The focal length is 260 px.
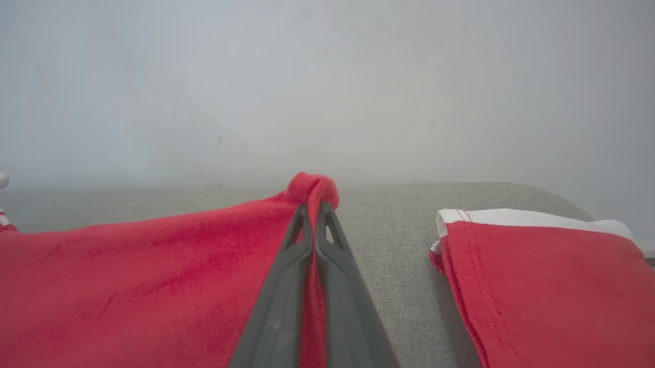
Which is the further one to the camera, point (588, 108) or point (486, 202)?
point (588, 108)

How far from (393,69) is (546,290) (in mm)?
317

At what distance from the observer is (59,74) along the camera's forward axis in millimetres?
405

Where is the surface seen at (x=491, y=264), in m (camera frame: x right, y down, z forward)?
(0.104, 0.051, 0.162)

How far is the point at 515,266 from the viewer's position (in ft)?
0.52

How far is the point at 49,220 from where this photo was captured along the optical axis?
11.69 inches

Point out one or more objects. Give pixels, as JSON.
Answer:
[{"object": "red hem", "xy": [313, 185]}]

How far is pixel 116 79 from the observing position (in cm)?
40.4

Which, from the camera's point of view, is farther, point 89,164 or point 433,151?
point 89,164

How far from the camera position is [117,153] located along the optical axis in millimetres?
472

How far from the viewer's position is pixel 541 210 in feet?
0.93

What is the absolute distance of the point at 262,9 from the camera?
34.6 cm

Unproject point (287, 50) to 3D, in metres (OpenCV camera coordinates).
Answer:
(-0.054, -0.182, 0.368)

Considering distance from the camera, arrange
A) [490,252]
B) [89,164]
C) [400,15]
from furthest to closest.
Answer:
[89,164] > [400,15] > [490,252]

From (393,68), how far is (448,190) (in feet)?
0.60

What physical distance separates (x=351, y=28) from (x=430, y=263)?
12.01 inches

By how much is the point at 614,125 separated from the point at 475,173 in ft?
0.67

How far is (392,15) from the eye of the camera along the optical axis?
0.34 meters
